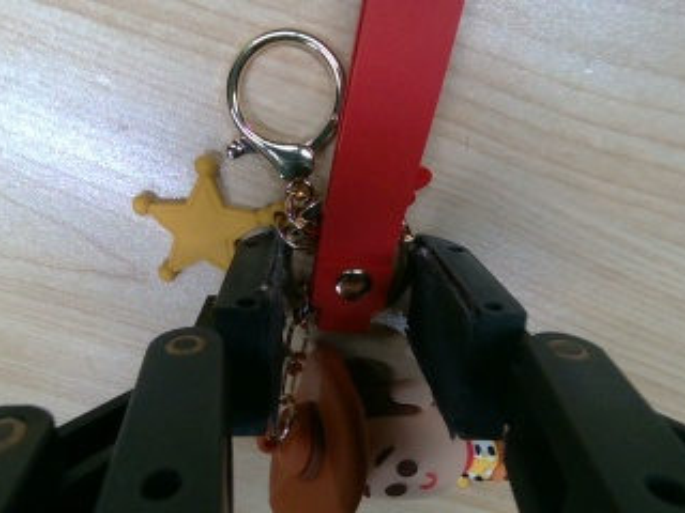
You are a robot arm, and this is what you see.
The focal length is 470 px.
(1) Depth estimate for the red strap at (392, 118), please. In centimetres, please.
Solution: 7.7
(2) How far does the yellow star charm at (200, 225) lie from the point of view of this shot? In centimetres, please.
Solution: 10.1
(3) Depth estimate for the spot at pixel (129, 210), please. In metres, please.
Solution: 0.099
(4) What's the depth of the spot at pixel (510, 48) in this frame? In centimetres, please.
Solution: 9.2
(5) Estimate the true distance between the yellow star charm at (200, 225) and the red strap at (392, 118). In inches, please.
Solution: 1.9
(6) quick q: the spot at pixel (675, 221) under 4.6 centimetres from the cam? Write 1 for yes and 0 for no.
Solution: 0
